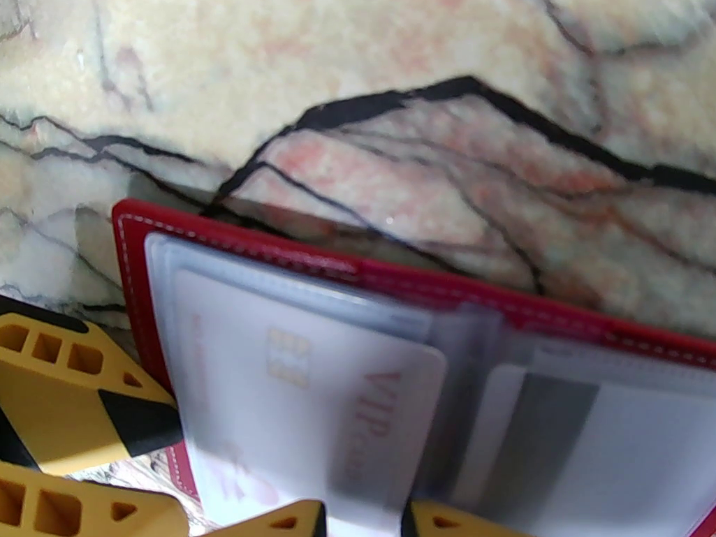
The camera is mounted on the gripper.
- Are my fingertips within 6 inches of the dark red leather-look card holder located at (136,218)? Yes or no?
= Yes
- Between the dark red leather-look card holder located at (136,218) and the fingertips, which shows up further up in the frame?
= The dark red leather-look card holder located at (136,218)
